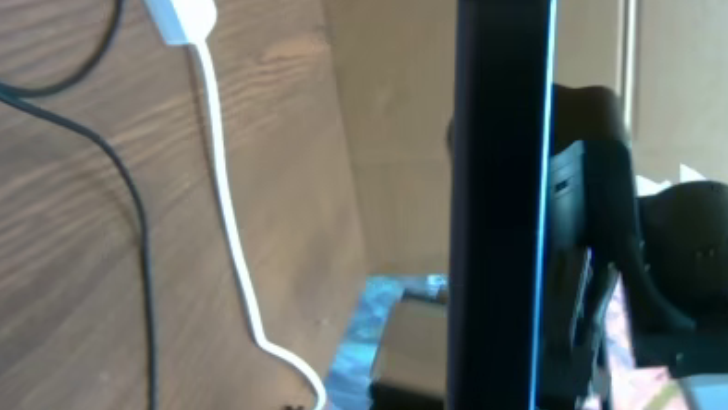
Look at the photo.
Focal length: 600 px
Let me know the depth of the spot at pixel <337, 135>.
94.1 centimeters

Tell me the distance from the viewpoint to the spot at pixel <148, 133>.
49.1 centimeters

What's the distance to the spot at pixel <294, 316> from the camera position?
73.6 centimeters

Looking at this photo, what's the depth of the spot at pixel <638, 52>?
82.9 centimeters

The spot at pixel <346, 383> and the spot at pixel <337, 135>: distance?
52.5 centimeters

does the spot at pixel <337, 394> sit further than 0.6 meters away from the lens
Yep

